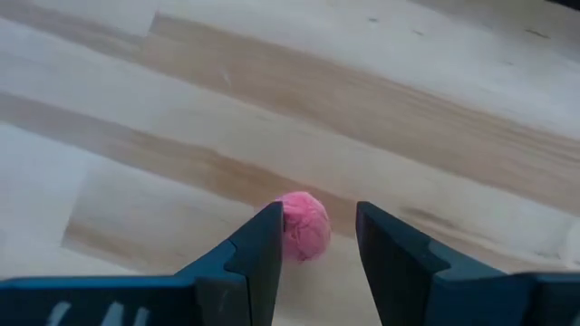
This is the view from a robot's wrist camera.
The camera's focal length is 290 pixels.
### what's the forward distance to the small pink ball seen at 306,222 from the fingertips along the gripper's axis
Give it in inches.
Around 0.4 inches forward.

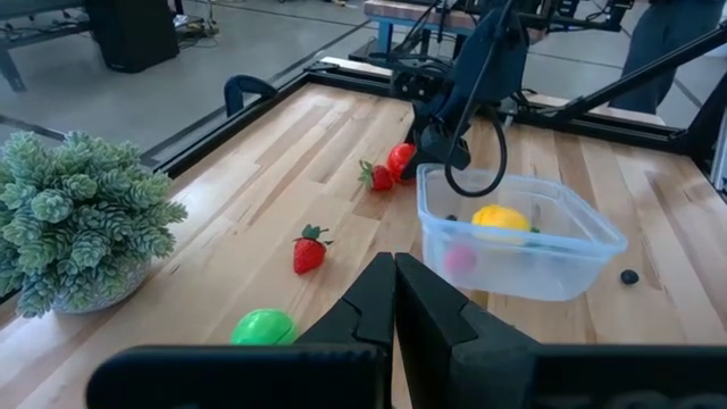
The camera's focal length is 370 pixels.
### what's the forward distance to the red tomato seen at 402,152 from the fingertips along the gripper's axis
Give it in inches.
Around 15.3 inches forward.

